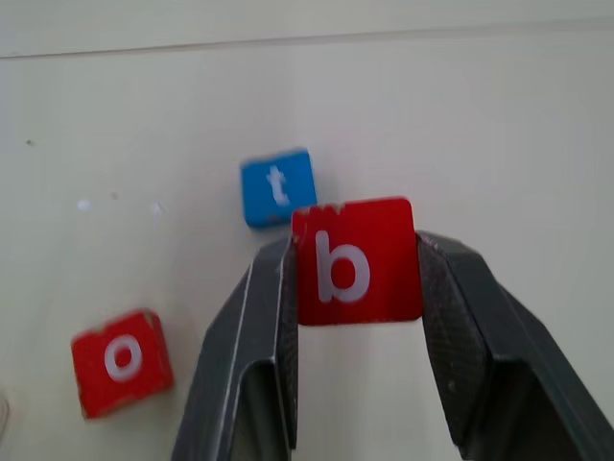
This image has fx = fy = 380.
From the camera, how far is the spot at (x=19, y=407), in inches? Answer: 5.3 inches
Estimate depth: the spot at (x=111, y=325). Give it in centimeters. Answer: 13.6 centimeters
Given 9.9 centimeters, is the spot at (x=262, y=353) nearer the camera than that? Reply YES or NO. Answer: YES
